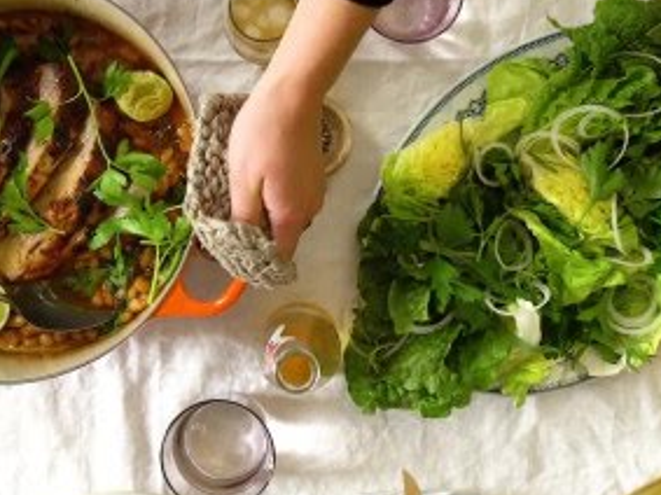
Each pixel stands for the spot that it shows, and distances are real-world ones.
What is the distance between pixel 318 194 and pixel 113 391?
1.10ft

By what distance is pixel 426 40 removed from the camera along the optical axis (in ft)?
3.43

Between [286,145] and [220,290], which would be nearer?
[286,145]

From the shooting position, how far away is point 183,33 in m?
1.06

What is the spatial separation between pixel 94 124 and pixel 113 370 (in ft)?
0.83

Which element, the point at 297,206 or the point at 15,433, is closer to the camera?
the point at 297,206

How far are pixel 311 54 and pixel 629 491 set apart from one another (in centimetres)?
58

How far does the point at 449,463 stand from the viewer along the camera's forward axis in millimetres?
1057

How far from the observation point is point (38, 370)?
0.89 metres

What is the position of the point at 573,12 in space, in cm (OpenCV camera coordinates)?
(25, -24, 107)

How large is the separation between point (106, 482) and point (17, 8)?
468mm

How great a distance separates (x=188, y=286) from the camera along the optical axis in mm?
1016

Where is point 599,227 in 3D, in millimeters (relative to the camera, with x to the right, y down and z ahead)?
(238, -18, 936)

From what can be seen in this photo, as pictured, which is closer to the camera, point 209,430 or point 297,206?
point 297,206

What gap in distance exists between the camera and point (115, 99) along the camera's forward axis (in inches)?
37.4

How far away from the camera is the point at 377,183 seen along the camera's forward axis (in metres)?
1.05

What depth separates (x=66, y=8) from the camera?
94 centimetres

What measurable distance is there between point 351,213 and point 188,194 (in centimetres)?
27

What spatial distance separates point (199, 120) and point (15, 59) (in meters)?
0.24

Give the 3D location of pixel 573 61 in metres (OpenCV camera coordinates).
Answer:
(0.22, -0.17, 0.97)

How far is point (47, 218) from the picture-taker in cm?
95
